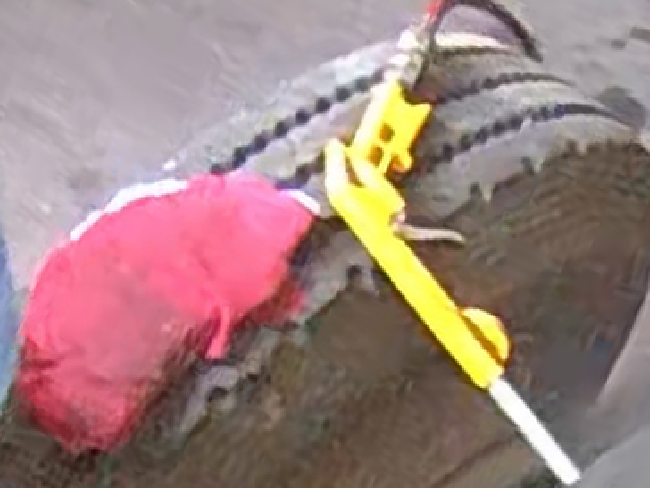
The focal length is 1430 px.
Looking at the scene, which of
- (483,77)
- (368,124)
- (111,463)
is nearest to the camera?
(111,463)

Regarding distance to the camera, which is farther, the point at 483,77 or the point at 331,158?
the point at 483,77

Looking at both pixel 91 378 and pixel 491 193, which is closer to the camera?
pixel 91 378

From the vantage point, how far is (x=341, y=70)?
89.1cm

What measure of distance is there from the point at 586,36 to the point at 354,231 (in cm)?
112.9

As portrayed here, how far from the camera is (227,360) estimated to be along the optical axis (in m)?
0.771

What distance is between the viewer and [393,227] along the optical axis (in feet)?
2.560

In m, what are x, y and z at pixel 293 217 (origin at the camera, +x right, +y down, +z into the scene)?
(-0.017, -0.015, 0.787)

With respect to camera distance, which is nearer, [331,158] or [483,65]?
[331,158]

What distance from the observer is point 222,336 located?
76.4cm

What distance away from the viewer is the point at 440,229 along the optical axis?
79.7 centimetres

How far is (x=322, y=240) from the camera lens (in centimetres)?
80.1

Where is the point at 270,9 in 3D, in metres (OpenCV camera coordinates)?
(-0.076, -0.328, 1.999)

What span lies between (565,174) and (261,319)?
25.6cm

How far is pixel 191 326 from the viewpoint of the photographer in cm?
76.7

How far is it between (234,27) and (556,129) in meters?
1.109

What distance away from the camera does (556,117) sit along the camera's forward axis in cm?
92.9

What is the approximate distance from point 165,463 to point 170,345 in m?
0.062

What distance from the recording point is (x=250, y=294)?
0.773 metres

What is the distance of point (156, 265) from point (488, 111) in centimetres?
25.0

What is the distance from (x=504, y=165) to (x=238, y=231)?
187mm

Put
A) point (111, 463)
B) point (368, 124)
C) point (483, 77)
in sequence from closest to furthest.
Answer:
point (111, 463) → point (368, 124) → point (483, 77)

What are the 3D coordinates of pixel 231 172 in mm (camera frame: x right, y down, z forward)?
(-54, -41, 818)
